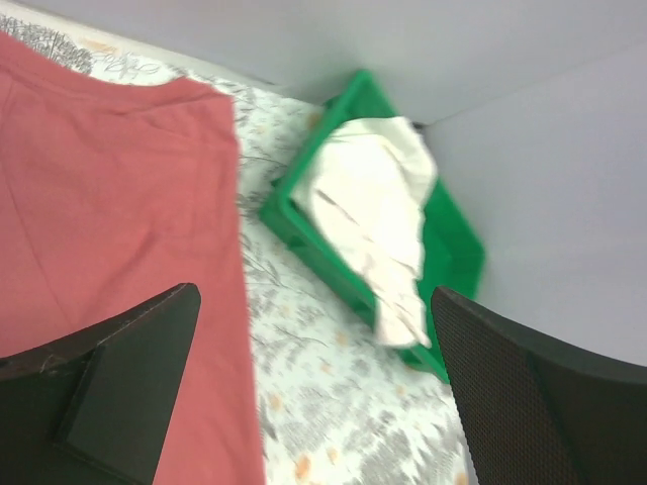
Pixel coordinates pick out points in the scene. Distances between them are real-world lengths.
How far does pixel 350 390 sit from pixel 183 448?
8.46 inches

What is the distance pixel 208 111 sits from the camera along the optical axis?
1.309 ft

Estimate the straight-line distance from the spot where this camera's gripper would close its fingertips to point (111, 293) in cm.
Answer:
23.4

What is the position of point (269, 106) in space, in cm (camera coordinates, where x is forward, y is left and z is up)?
(45.6, 5.3, 16.1)

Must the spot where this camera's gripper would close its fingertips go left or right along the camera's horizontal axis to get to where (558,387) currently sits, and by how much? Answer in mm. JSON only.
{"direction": "right", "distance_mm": 45}

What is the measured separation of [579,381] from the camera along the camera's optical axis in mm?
66

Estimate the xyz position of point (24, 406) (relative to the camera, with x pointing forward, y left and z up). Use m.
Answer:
(0.062, 0.046, -0.026)

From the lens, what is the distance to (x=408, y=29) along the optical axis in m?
0.420

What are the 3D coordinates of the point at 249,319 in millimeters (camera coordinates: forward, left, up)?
(400, 67, -74)

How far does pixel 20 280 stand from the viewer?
0.277 meters

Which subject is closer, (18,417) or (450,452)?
(18,417)

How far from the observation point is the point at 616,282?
0.533 m

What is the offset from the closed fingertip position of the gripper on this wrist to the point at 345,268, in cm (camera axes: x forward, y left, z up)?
(26.9, -3.3, -0.5)

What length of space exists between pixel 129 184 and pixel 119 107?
0.223ft

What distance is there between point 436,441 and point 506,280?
0.899 ft

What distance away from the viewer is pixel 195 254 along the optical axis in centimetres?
37.0

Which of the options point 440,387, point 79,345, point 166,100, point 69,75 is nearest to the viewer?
point 79,345

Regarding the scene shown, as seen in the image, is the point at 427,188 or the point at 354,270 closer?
the point at 354,270

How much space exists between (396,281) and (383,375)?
0.428ft

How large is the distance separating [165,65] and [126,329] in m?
0.353

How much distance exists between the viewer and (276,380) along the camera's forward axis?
1.357ft

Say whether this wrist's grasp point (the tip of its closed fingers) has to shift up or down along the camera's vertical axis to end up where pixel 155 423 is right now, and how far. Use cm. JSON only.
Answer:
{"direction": "down", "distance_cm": 3.3}

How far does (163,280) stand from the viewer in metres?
0.346

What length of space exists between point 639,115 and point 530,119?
0.130 m

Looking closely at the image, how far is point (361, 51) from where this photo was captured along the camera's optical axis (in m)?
0.449

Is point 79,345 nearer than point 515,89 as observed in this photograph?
Yes

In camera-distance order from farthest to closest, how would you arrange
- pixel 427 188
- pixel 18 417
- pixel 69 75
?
pixel 427 188
pixel 69 75
pixel 18 417
